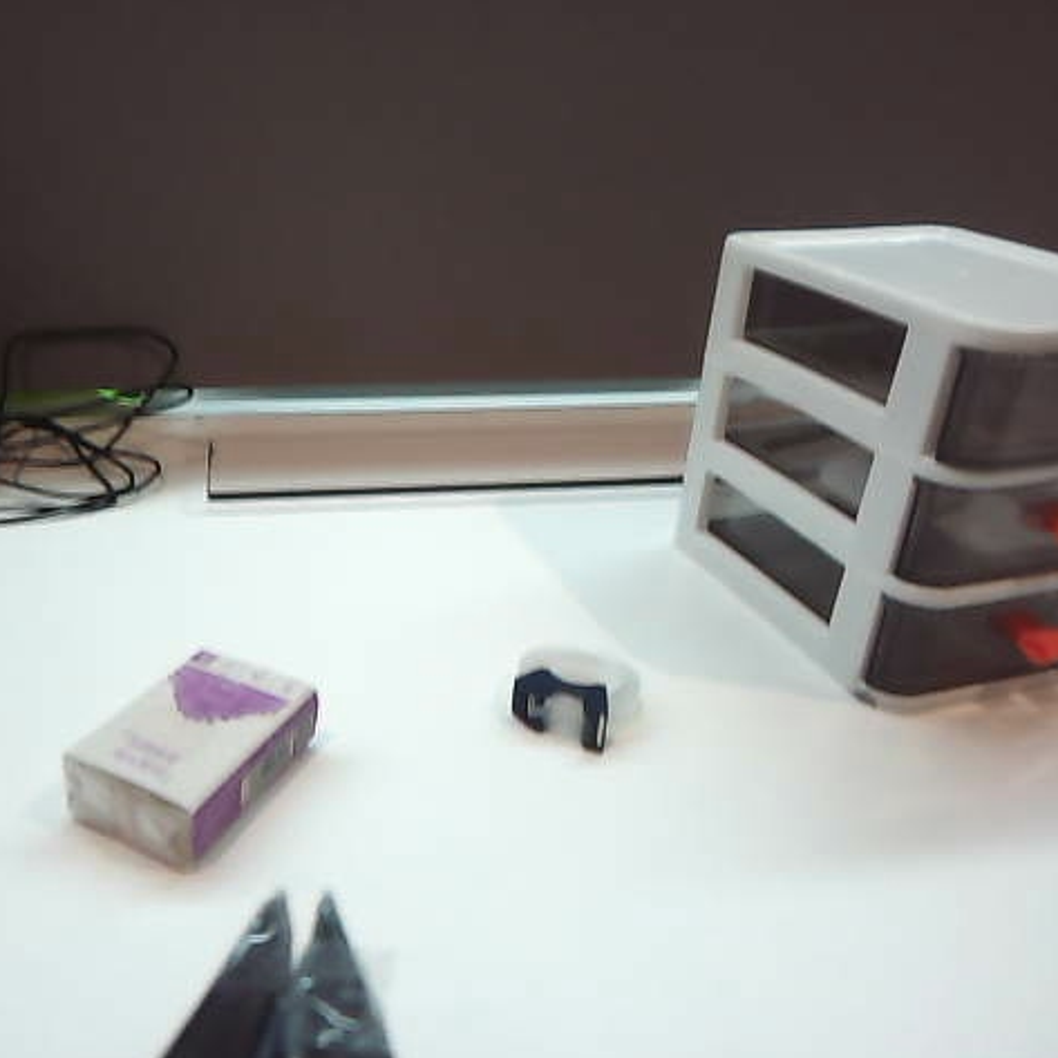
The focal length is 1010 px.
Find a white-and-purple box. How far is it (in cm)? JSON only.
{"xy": [166, 777], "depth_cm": 32.4}
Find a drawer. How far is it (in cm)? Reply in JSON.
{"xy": [1021, 410], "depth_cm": 35.5}
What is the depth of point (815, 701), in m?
0.42
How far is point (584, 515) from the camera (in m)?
0.57
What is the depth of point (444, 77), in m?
0.60
